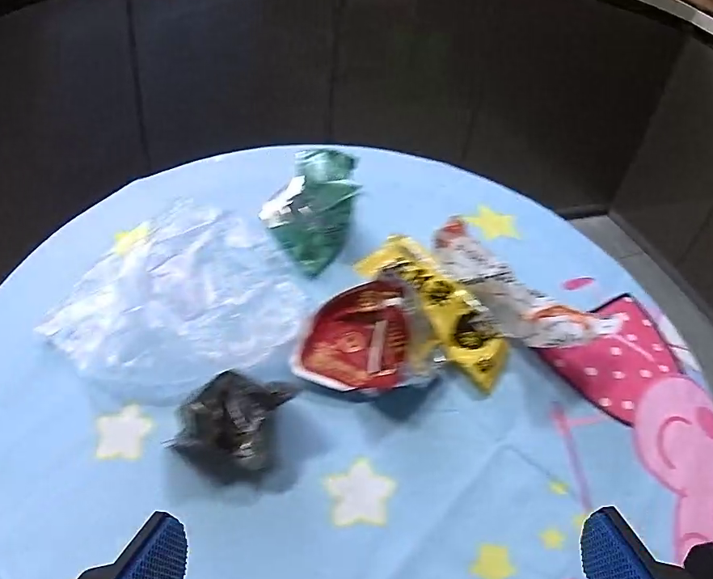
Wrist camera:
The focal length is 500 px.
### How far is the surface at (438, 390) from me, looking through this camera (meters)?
0.288 m

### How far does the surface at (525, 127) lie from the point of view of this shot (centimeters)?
111.9 cm

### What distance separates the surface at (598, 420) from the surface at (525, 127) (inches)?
39.4 in

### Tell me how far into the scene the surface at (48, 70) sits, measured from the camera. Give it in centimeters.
59.8 cm

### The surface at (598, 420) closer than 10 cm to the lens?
No

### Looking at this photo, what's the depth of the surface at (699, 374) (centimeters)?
31.8 cm

